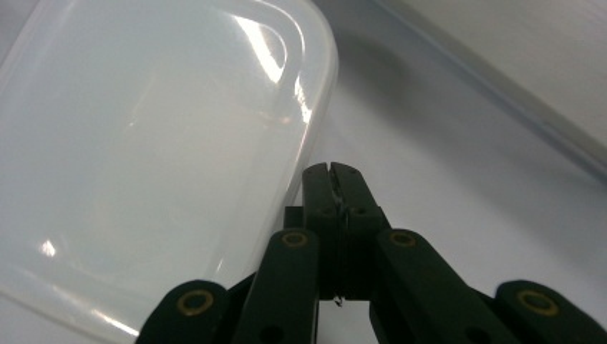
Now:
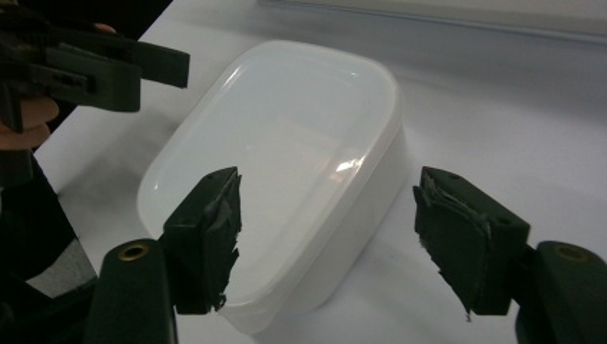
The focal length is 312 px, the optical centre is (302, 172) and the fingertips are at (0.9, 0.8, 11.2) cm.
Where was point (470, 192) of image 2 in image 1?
[215, 292]
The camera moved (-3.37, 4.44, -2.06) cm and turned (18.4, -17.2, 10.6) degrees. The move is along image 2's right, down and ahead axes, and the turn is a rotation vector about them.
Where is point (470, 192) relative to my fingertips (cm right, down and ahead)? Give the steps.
Match in image 1: (215, 292)
Lens distortion: small
With the camera's turn undone = (215, 292) rotated by (-18.4, 17.2, -10.6) degrees = (341, 431)
Parallax in y = 431 - 192 = 239 px
Pixels from centre = 431 - 172 = 259 px
Depth = (focal length * move down - pixels from centre * move ahead) / parallax = (312 * 4.44 - 259 * (-2.06)) / 239 = (1385.28 - (-533.54)) / 239 = 1918.82 / 239 = 8.0 cm
Right of the camera = (x - centre x) * depth / focal length = (470 - 302) * 8.0 / 312 = 4.3 cm
Down from the camera = (y - centre y) * depth / focal length = (192 - 172) * 8.0 / 312 = 0.5 cm
Offset = (right, down, depth) - fingertips = (4.3, 0.5, 8.0) - (0.9, 0.8, 11.2) = (3.4, -0.3, -3.2) cm
Between the fingers? maybe
